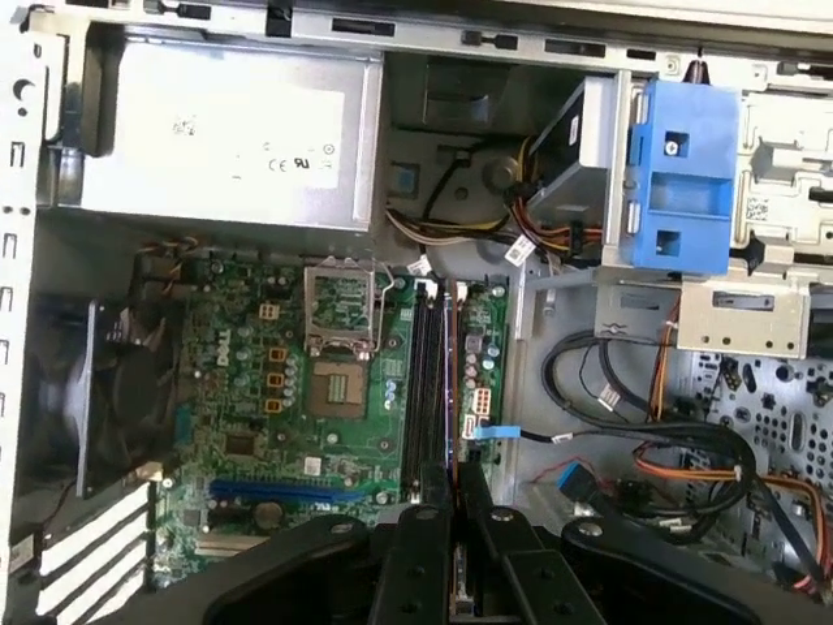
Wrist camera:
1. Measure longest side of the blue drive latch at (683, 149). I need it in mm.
~81 millimetres
